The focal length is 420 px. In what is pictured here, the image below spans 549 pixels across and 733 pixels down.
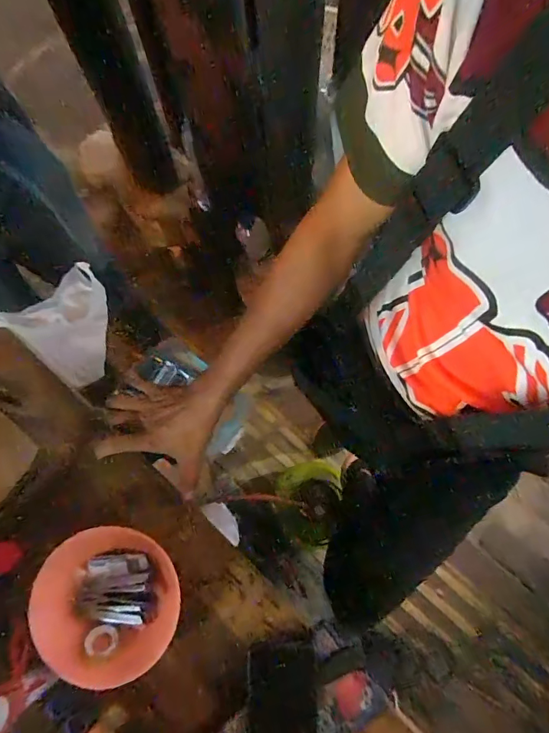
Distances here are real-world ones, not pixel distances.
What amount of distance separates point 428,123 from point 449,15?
0.061 m

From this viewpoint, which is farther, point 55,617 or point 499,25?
point 55,617

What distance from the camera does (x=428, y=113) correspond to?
28.1 centimetres

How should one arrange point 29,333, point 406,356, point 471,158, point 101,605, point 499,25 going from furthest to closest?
1. point 29,333
2. point 101,605
3. point 406,356
4. point 471,158
5. point 499,25

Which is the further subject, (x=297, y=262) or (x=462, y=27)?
(x=297, y=262)

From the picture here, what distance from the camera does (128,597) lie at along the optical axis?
0.499 m

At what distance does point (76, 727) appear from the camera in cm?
50.1

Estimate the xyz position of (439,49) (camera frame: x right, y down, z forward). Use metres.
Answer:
(0.095, -0.181, 0.245)

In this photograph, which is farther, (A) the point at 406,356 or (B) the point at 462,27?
(A) the point at 406,356

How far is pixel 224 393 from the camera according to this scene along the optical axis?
518 millimetres

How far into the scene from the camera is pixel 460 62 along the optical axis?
23.9cm

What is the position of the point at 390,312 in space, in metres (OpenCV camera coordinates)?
(0.128, -0.059, 0.465)

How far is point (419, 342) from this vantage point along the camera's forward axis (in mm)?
439

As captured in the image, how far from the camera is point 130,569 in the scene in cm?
49.6

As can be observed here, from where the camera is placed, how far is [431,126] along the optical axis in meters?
0.286

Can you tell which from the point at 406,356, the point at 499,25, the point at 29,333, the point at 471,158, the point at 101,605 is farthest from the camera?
the point at 29,333

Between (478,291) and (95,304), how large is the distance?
0.648 m

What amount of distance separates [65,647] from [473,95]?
621 mm

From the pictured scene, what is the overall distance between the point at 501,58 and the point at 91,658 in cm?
63.6

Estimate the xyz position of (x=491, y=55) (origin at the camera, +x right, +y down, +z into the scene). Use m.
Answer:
(0.116, -0.165, 0.227)

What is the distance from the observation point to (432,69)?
256mm

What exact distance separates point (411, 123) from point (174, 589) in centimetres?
51.5

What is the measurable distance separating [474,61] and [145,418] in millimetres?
458
